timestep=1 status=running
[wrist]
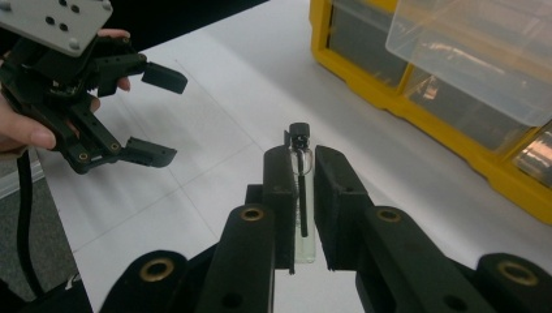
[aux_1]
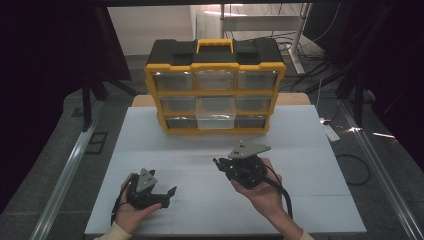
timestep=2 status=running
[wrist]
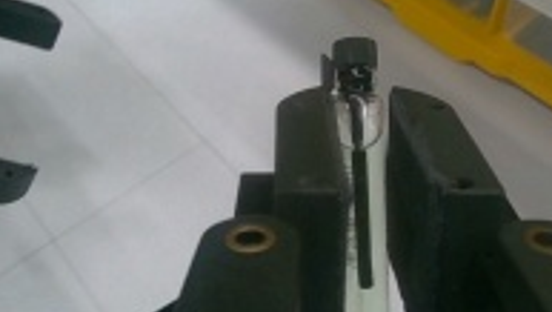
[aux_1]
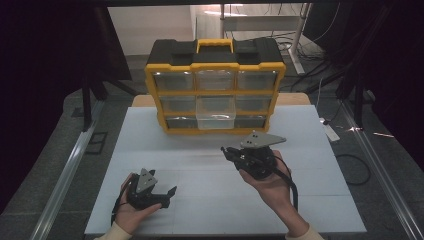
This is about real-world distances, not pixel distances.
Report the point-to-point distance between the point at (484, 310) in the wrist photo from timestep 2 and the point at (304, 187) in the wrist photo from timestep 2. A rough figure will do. 3 centimetres
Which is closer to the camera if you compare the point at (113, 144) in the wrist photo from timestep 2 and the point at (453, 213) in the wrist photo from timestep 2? the point at (453, 213) in the wrist photo from timestep 2
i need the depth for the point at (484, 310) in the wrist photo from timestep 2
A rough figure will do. 8 centimetres
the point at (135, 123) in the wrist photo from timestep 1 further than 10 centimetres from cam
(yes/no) yes
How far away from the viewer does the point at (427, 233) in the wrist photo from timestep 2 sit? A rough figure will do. 8 centimetres
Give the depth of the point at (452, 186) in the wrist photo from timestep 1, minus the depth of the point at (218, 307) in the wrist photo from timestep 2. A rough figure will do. 22 centimetres
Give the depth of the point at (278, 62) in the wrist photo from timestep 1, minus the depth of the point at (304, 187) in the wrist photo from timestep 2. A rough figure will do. 33 centimetres
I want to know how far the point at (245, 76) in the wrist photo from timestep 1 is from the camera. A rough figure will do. 39 centimetres
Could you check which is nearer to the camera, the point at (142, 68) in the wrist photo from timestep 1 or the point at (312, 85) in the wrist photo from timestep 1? the point at (142, 68) in the wrist photo from timestep 1
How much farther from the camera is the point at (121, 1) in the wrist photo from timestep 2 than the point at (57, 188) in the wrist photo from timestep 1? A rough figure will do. 13 centimetres
